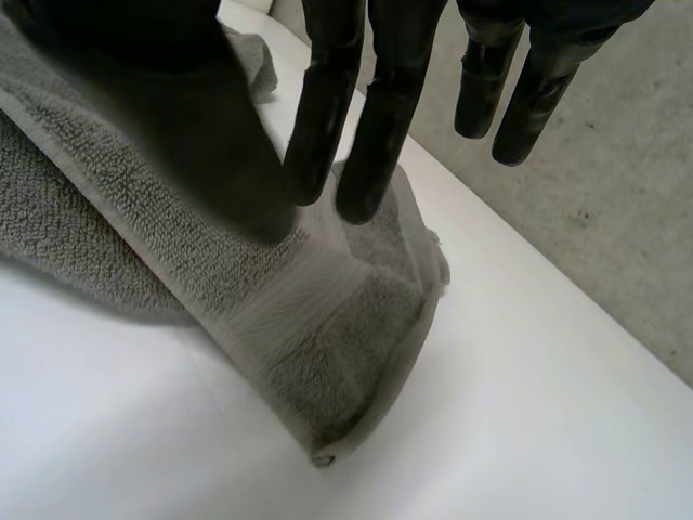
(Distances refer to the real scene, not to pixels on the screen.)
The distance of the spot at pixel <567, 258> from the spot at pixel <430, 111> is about 32 centimeters.
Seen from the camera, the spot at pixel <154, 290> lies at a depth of 22 centimeters.
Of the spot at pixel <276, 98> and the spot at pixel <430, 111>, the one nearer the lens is the spot at pixel <276, 98>.
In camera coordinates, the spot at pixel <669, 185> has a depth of 51 centimeters.
